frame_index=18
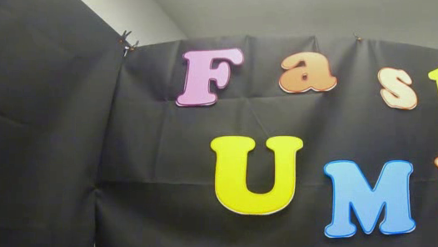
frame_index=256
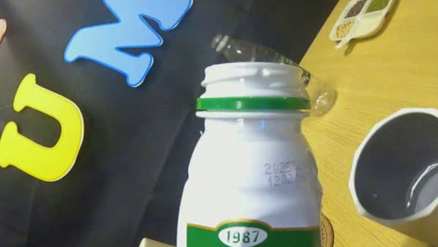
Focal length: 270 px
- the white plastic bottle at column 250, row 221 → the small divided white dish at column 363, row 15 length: 57cm
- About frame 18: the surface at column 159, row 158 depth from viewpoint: 95cm
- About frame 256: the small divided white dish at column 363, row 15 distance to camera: 46cm
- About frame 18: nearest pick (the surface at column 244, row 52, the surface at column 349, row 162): The surface at column 349, row 162
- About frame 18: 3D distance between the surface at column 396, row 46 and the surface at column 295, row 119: 65cm
